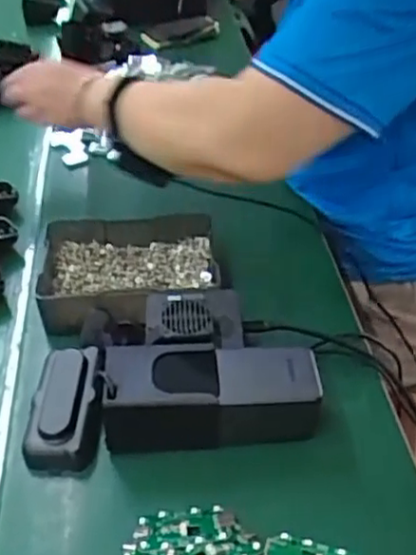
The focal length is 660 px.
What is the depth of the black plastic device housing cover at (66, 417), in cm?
51.0
